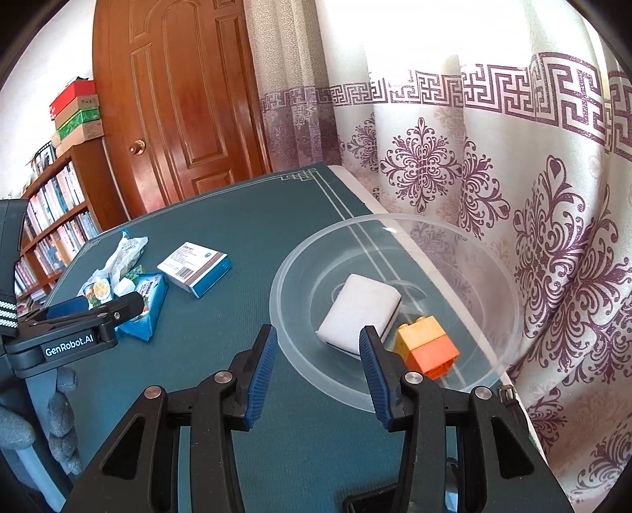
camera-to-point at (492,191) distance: 0.188 m.
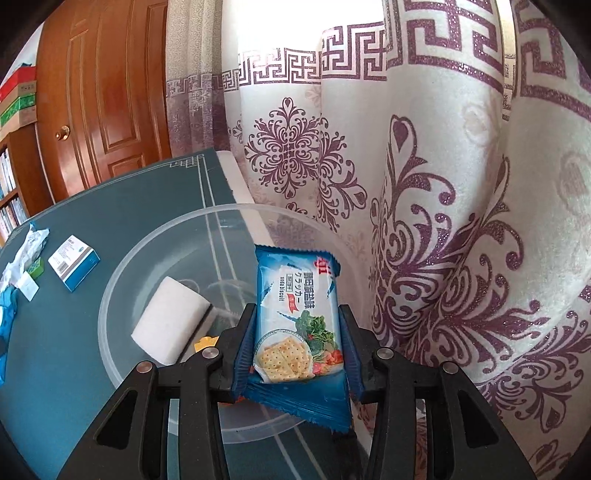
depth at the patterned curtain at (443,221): 0.067 m.
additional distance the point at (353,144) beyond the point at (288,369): 0.066 m.
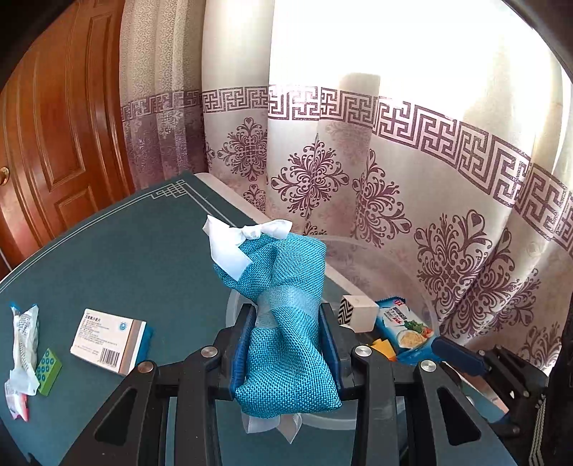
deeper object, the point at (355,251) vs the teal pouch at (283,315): The point at (355,251).
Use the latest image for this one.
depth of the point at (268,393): 0.067 m.
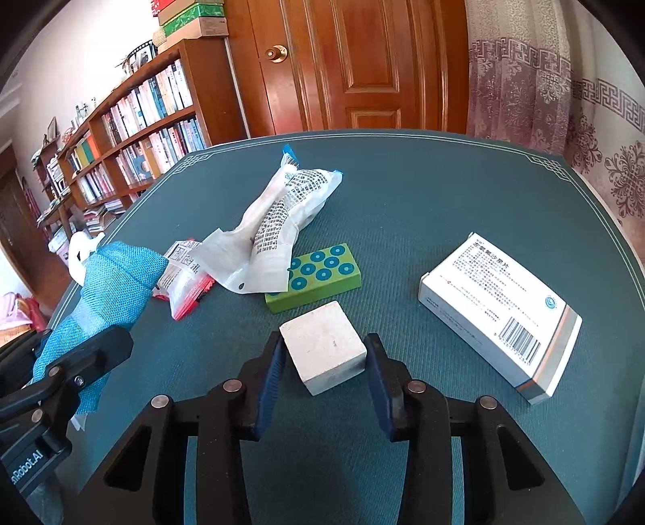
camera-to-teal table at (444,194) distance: 0.212 m.
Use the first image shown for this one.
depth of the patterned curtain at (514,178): 0.156 m.
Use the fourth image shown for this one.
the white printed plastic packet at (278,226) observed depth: 0.156 m.
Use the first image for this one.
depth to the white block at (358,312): 0.178 m.
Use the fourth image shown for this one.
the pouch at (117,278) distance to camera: 0.090 m.
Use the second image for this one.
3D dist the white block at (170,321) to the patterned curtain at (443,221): 0.166 m.
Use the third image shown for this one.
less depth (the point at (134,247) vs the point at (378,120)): The point at (378,120).
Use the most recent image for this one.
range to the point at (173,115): 0.657 m.
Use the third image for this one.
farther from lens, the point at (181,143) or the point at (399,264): The point at (181,143).
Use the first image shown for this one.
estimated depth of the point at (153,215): 0.515 m.
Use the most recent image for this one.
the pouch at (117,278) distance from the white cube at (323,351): 0.106 m.
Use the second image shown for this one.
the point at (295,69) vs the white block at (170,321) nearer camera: The white block at (170,321).
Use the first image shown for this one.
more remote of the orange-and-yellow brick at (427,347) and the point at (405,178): The point at (405,178).
